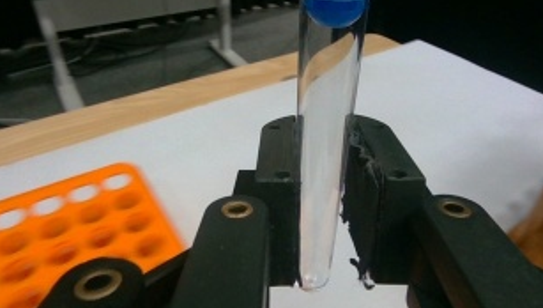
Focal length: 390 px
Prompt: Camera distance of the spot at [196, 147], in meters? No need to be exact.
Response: 0.39 meters

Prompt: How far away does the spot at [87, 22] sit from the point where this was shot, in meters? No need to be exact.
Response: 1.57 meters

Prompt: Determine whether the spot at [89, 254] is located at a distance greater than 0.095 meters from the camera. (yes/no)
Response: yes

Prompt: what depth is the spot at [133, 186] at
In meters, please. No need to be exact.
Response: 0.28 meters

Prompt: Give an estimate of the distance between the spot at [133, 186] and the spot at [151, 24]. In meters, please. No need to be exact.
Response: 2.11 meters

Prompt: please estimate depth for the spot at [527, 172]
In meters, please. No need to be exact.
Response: 0.38 meters

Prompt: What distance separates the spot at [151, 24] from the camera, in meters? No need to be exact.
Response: 2.16 meters

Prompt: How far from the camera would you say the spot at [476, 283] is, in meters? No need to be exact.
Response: 0.05 meters

